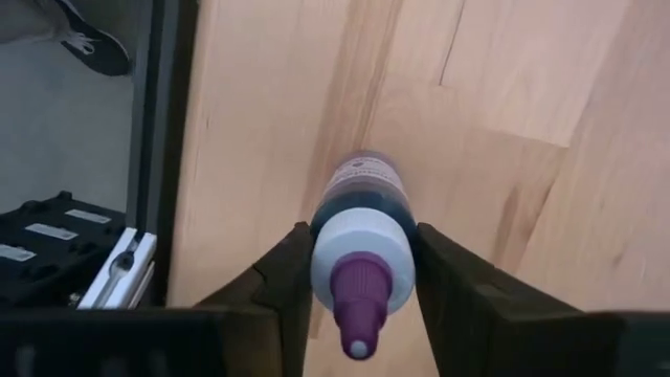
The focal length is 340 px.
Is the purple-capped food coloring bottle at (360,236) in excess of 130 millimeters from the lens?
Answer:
no
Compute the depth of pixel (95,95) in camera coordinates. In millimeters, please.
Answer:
Estimated at 908 millimeters.
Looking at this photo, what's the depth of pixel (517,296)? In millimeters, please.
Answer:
63 millimeters.
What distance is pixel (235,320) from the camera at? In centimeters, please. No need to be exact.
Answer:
Roughly 4 centimeters.
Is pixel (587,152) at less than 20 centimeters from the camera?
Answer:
yes
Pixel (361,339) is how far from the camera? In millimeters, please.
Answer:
It's 64 millimeters away.
